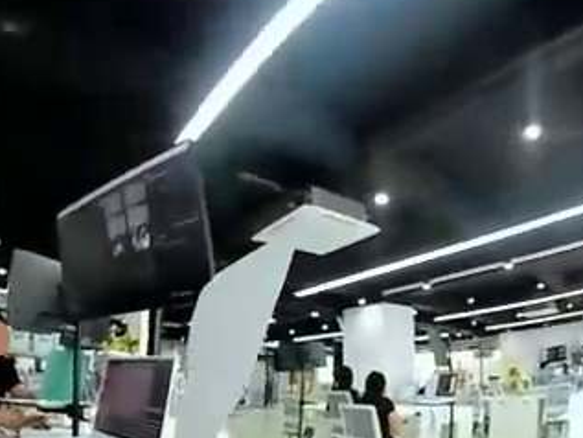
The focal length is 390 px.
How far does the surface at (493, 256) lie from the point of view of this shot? Somewhere near 504.8 centimeters.
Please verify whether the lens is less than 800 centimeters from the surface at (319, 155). Yes
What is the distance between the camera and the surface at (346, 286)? I'd estimate 569.7 centimeters.
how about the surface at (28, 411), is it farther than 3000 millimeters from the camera No
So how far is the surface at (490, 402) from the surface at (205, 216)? Estimated: 570.1 centimeters.
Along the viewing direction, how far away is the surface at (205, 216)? Its depth is about 79.8 centimeters.
